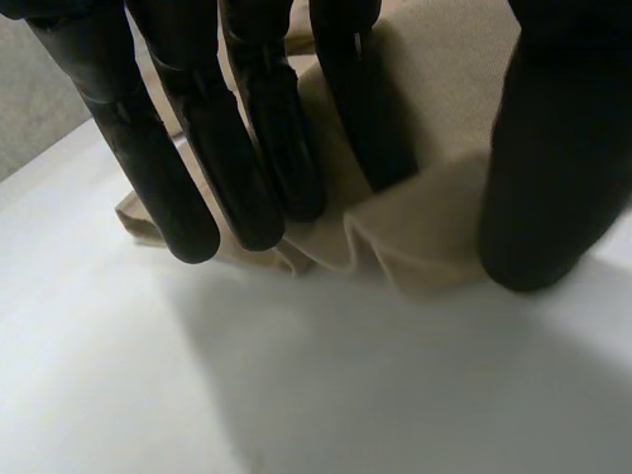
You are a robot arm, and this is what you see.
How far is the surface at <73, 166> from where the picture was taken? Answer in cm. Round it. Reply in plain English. The picture puts the surface at <73, 166> at a depth of 43 centimetres.
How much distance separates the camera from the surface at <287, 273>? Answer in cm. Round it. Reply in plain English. From the viewpoint of this photo, the surface at <287, 273> is 16 centimetres away.
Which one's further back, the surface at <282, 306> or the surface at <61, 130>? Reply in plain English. Comparing the surface at <61, 130> and the surface at <282, 306>, the more distant object is the surface at <61, 130>.
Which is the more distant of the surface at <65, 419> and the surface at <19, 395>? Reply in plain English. Comparing the surface at <19, 395> and the surface at <65, 419>, the more distant object is the surface at <19, 395>.
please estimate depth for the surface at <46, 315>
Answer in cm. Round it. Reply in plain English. From the lens, the surface at <46, 315> is about 22 centimetres away.
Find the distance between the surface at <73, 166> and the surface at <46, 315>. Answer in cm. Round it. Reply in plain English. The surface at <73, 166> and the surface at <46, 315> sit about 24 centimetres from each other.
